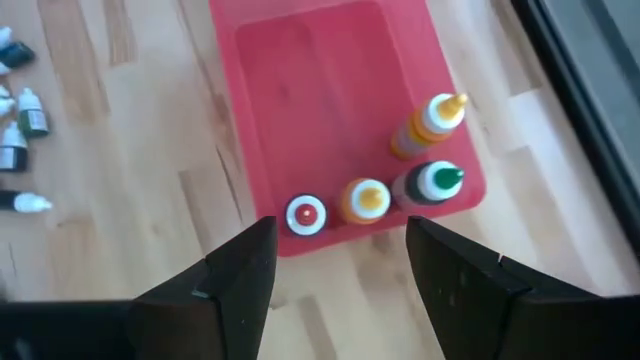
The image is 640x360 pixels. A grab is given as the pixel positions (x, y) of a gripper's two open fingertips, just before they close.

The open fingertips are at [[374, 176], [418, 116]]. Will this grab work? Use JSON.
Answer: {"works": false, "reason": "finger_hits_object"}

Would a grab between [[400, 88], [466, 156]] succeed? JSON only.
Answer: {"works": true}

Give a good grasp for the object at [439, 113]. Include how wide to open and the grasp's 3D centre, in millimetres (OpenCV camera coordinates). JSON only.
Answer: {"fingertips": [[411, 95], [457, 146]], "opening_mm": 53, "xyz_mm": [90, -47, 254]}

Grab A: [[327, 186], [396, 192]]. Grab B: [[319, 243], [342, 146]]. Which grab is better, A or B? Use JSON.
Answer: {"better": "A", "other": "slips"}

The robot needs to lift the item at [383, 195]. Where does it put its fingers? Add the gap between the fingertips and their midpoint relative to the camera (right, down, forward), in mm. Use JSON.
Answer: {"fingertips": [[345, 171], [375, 235]], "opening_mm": 54, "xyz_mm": [32, 17, 252]}

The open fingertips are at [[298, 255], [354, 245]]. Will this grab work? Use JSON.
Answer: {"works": false, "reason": "slips"}

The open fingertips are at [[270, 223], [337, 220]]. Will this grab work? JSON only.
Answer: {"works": true}

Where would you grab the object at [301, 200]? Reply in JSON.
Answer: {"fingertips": [[272, 218], [336, 217]]}

